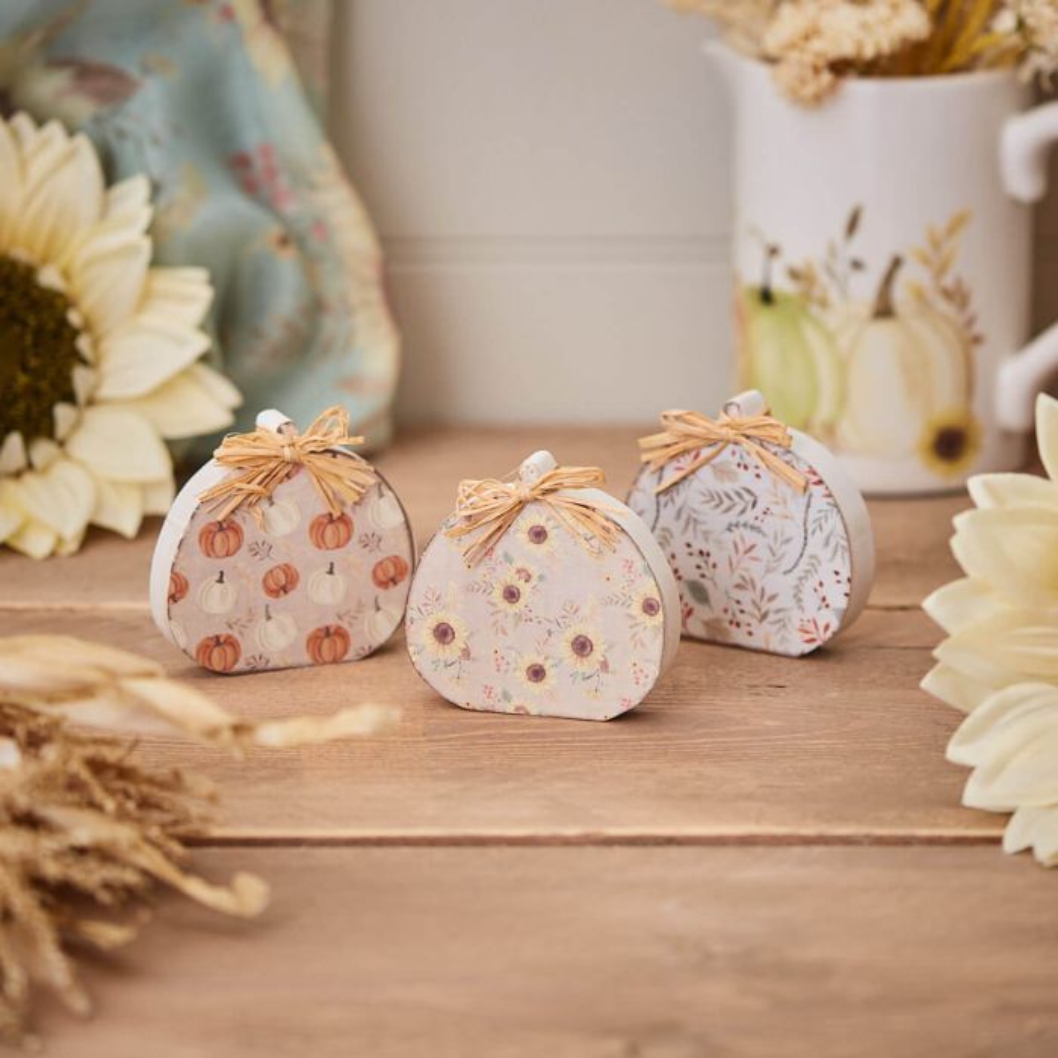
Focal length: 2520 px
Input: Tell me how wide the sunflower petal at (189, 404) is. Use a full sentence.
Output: Edge to edge, the sunflower petal at (189, 404) spans 2.5 cm.
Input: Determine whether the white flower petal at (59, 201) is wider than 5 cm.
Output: nope
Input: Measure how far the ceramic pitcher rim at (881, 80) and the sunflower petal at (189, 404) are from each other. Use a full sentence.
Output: The sunflower petal at (189, 404) lies at a distance from the ceramic pitcher rim at (881, 80) of about 28.8 cm.
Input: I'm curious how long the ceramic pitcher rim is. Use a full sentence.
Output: Along its longest axis, the ceramic pitcher rim measures 11.7 cm.
